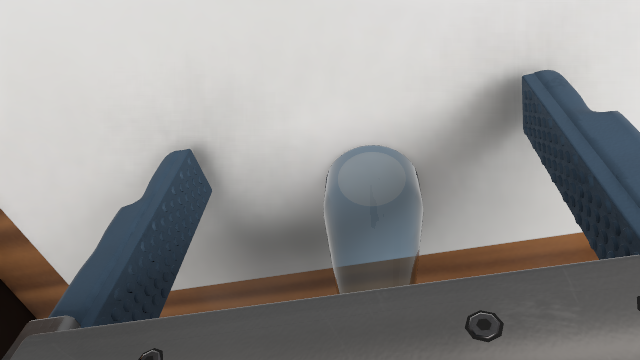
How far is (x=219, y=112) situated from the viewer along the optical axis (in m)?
0.165

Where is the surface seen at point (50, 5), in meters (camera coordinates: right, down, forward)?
(-0.087, -0.057, 0.146)

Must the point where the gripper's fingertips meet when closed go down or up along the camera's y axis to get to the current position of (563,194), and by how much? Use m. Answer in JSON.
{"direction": "down", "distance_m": 0.018}

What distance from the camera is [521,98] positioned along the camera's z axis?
15.4 cm

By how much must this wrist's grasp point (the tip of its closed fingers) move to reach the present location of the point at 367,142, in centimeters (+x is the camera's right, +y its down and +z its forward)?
(0.8, 0.0, 1.5)

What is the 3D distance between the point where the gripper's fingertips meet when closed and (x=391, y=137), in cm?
2.1

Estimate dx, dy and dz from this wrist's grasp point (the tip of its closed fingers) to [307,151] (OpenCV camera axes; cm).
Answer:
(-1.5, 0.3, 1.9)

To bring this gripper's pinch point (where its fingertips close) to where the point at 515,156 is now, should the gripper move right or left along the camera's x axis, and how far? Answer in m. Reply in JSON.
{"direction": "right", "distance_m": 0.063}

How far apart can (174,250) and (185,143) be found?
5.1cm

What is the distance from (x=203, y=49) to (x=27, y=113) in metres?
0.077

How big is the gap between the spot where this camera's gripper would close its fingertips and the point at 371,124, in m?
0.015

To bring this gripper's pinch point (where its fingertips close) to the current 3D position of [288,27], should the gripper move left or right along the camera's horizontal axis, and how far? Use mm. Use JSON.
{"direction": "left", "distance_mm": 20}

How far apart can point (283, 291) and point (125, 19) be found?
146 millimetres

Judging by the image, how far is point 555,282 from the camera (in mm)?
62

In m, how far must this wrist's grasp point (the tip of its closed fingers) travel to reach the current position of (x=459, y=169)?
0.048

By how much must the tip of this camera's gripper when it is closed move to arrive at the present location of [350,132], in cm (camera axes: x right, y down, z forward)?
(0.1, -0.4, 1.3)

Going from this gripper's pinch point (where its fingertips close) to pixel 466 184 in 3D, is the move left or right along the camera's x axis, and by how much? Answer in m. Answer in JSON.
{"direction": "right", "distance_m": 0.047}

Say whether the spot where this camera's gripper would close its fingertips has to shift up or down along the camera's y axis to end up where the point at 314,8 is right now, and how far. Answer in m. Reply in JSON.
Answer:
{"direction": "up", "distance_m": 0.040}

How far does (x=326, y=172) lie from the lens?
17.8 centimetres

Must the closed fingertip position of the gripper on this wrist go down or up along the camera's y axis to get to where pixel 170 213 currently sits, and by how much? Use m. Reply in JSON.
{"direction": "down", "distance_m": 0.024}
